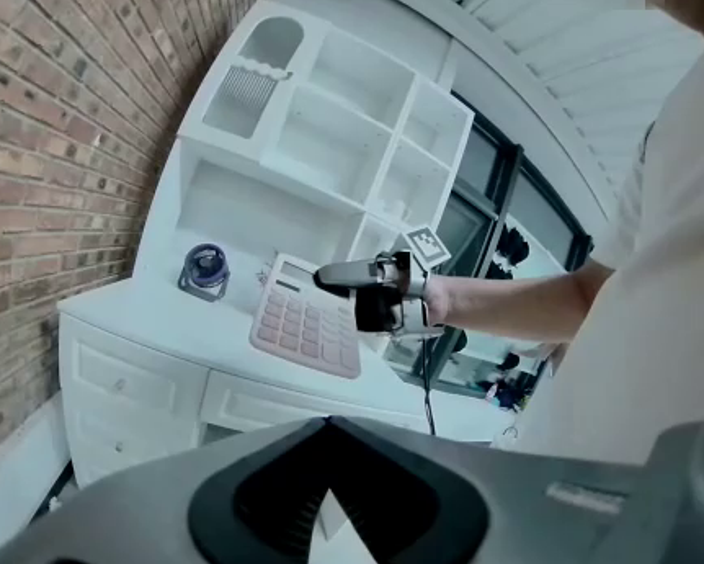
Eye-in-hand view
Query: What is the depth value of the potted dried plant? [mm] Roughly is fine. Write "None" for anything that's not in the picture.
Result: None
Query: Where in the image can you see the calculator? Write "None" for anything that's not in the picture.
Result: <306, 322>
Query: The surface at <203, 144> — depth? [mm] Roughly is fine.
Result: ~675 millimetres
Query: What's the camera depth reading for the surface at <397, 401>? [mm] Roughly is fine.
Result: ~682 millimetres
